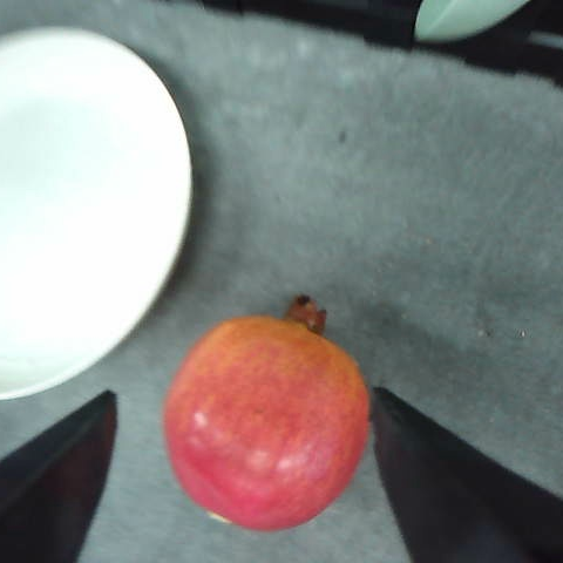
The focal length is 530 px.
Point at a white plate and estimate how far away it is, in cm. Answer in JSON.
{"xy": [22, 211], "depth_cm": 29.9}
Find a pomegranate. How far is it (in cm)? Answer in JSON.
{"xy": [268, 420], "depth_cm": 16.8}
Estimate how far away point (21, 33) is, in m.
0.330
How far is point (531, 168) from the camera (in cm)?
23.0
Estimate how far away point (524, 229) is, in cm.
22.6
